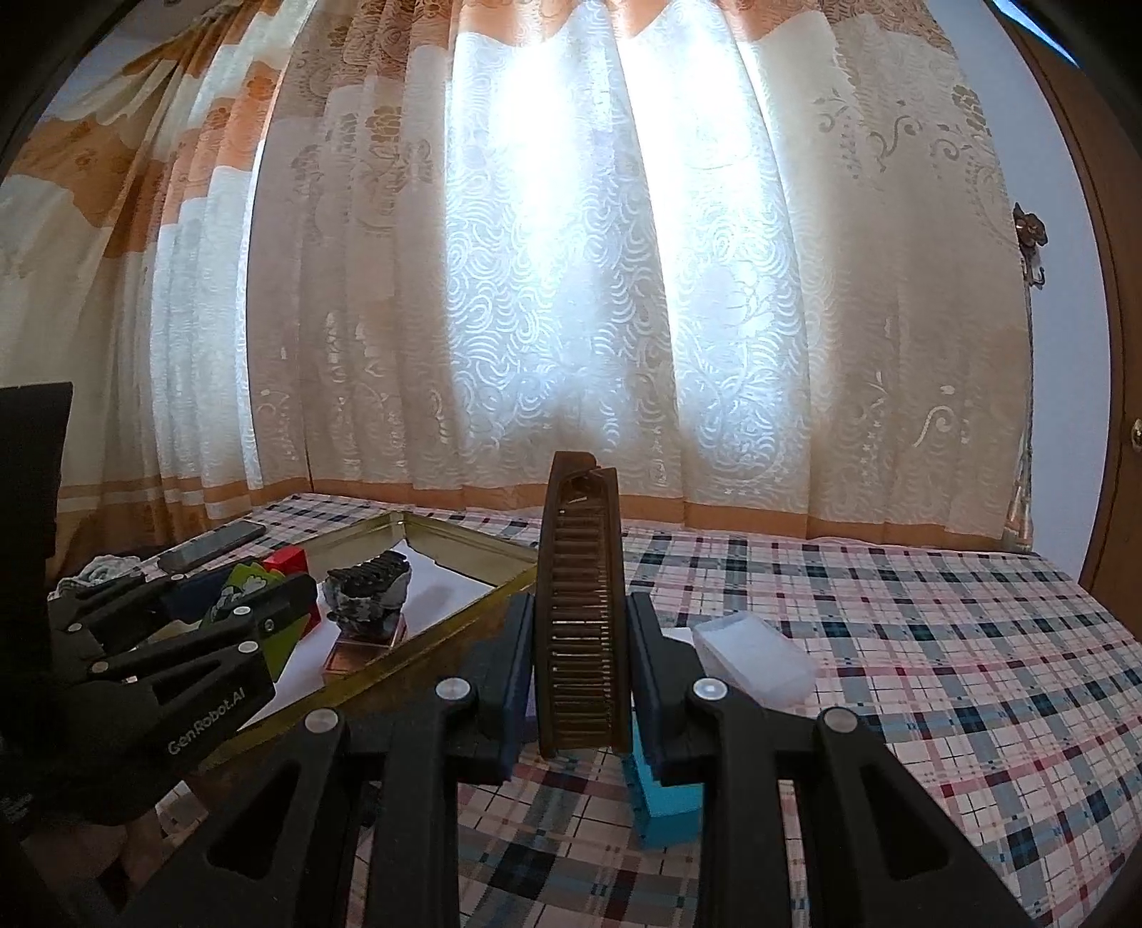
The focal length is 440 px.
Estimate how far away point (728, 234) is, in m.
0.373
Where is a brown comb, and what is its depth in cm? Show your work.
Position in the image: (580, 587)
Opposite edges: (536, 605), (624, 601)
Apparent span = √((624 - 536)² + (605 - 601)²) = 88 px
Actual span ≈ 2.3 cm
Distance from the camera = focal length × actual span / apparent span = 440 × 2.3 / 88 = 11.5 cm
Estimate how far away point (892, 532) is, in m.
0.419
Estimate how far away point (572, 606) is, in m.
0.115
